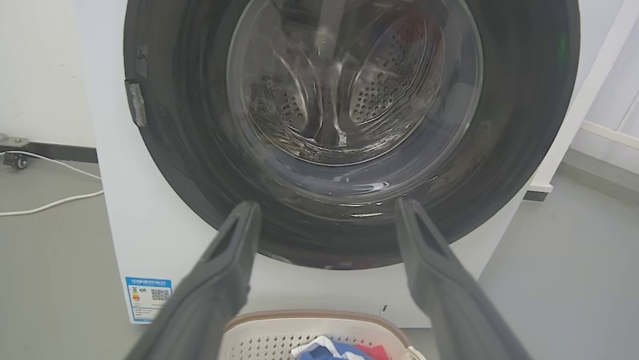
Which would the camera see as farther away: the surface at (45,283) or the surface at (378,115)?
The surface at (45,283).
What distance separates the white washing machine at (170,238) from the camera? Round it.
51 cm.
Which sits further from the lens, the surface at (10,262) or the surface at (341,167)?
The surface at (10,262).
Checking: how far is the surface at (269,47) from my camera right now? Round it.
42 cm.
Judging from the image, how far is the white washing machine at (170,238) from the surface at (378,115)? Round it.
35 cm.
